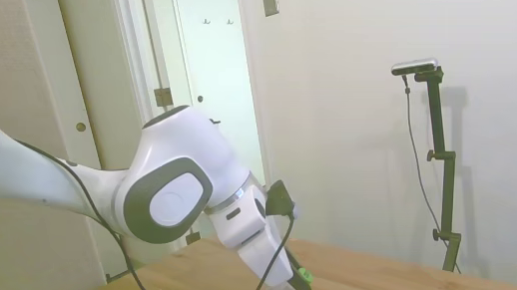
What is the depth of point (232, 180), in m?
0.519
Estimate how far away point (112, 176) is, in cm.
53.3
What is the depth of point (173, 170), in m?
0.457
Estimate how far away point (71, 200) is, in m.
0.501
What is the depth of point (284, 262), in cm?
50.7
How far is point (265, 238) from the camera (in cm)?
49.6
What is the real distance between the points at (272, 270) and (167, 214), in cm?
15.1
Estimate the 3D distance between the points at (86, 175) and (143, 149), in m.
0.104
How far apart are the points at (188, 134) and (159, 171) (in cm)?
6.2
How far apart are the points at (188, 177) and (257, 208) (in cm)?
9.5
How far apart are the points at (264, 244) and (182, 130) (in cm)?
17.5
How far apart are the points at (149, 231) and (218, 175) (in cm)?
11.2
